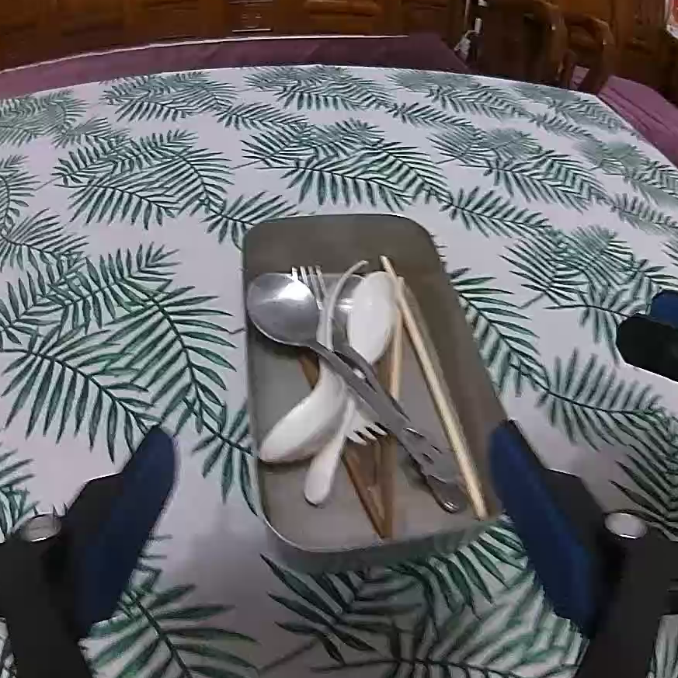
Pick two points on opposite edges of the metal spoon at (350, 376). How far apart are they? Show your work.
Physical size ≈ 17.0 cm
Edges: (253, 279), (460, 486)
Size in pixels = sqrt((460 - 253)^2 + (486 - 279)^2) = 293 px
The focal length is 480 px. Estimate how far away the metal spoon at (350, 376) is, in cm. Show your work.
Distance from the camera = focal length * physical size / size in pixels = 480 * 17.0 / 293 = 27.8 cm
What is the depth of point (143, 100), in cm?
56.0
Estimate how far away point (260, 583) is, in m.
0.204
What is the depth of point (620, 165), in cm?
54.6
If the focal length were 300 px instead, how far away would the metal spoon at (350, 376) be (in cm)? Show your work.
Distance from the camera = focal length * physical size / size in pixels = 300 * 17.0 / 293 = 17.4 cm
